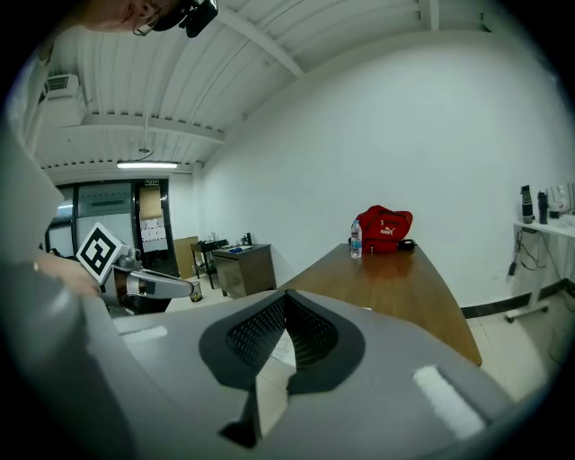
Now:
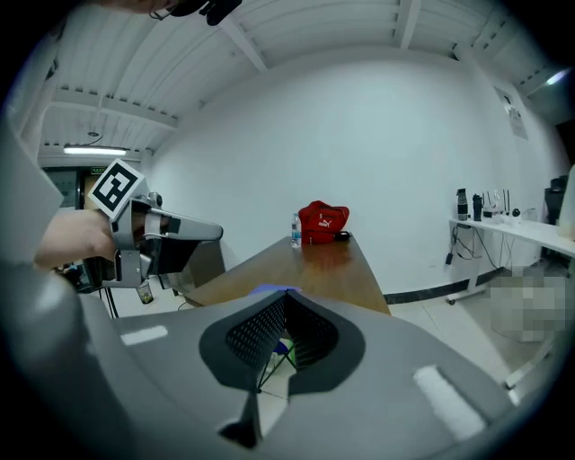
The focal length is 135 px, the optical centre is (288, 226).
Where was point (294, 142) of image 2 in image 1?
[344, 143]
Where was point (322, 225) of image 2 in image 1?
[384, 233]
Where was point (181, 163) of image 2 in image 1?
[231, 173]
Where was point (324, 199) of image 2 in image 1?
[383, 204]
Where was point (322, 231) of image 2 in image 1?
[385, 239]
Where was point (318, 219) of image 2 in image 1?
[379, 226]
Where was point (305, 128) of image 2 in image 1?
[355, 128]
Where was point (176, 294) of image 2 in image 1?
[225, 294]
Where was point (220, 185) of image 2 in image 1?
[270, 193]
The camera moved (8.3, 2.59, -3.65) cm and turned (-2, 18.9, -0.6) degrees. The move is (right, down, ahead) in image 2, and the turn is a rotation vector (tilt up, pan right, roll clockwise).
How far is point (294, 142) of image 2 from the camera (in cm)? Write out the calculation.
In image 1: (344, 143)
Lens distortion: too large to triangulate
Depth by eye ≈ 110.5 cm
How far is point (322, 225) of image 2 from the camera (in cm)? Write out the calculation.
In image 1: (384, 233)
Lens distortion: too large to triangulate
Depth by eye ≈ 89.8 cm
